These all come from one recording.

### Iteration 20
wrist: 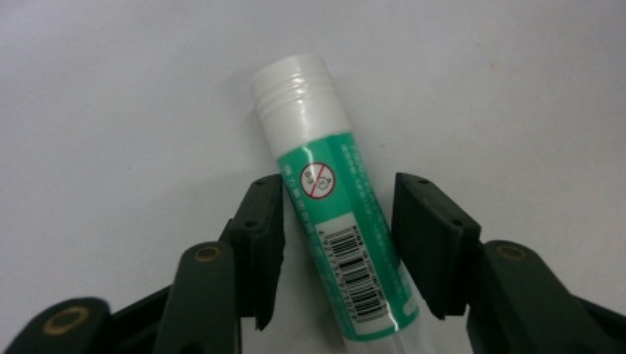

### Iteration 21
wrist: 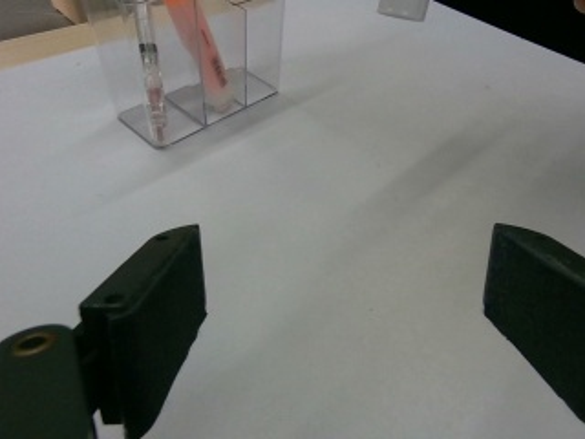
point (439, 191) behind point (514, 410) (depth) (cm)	10.0
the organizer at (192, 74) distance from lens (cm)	27.2
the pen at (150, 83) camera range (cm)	25.3
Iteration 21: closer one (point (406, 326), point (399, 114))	point (406, 326)
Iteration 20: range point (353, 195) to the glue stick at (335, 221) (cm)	0.9
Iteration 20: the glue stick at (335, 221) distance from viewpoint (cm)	8.7
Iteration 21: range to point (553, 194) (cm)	29.5
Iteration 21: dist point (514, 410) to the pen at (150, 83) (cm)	27.4
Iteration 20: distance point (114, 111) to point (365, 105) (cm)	8.7
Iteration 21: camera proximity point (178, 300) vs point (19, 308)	point (178, 300)
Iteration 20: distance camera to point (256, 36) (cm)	11.6
